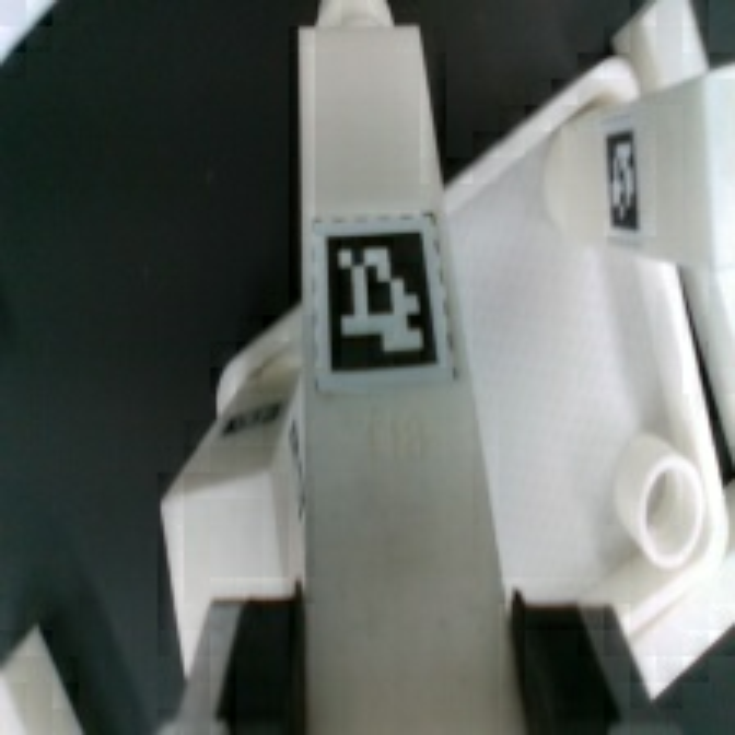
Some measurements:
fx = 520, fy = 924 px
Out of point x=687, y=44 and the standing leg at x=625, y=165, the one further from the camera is point x=687, y=44.
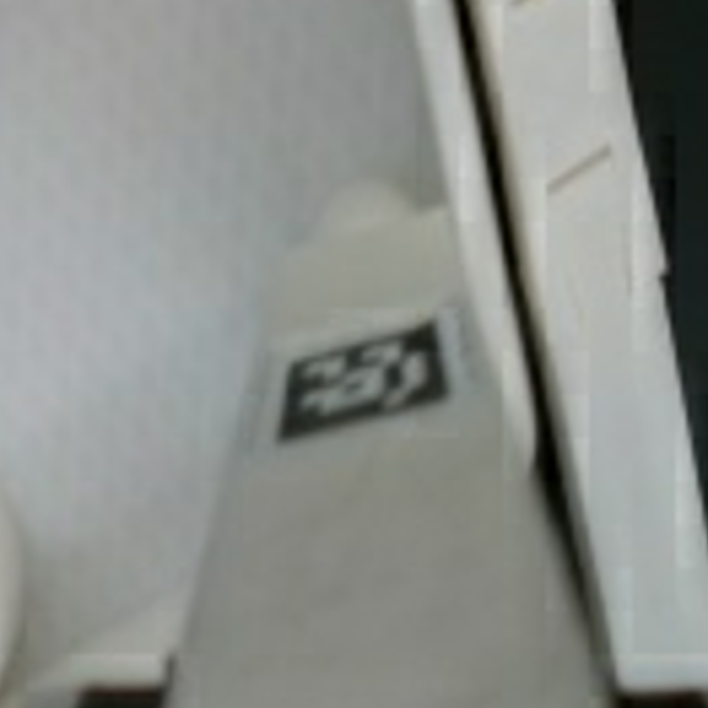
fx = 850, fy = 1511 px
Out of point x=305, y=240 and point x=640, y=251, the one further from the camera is point x=305, y=240.
